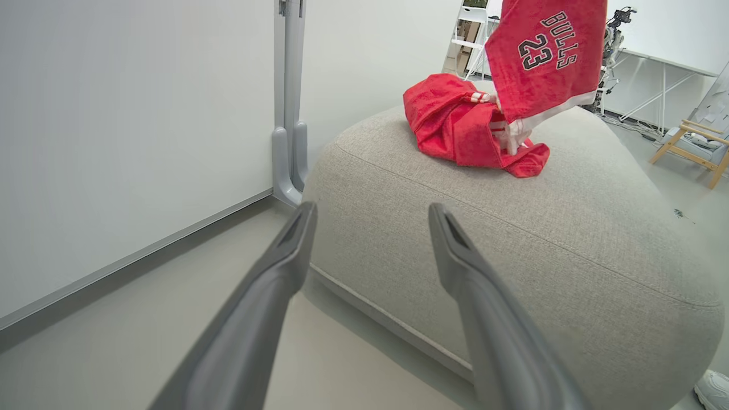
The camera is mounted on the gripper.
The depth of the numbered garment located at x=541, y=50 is 29.8 cm.
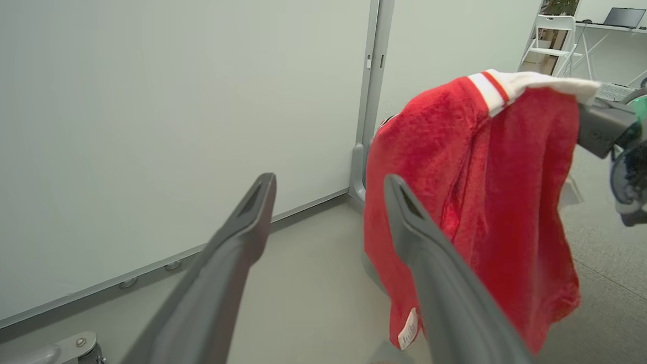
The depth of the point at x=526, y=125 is 16.0 cm.
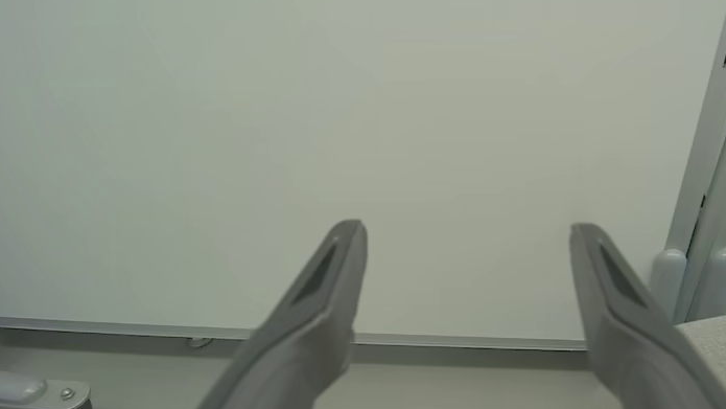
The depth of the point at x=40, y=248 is 75.5 cm.
